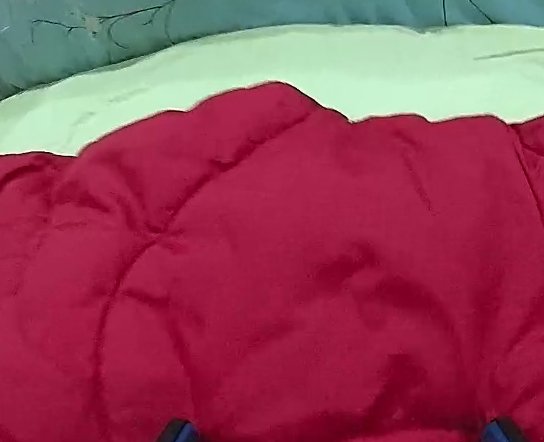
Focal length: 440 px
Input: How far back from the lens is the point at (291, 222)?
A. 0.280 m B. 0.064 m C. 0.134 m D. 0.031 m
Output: C
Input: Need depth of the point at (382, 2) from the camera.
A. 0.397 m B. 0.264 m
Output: A
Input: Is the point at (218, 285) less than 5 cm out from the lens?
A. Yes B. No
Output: B
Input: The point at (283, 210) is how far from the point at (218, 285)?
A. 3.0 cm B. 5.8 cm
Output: A
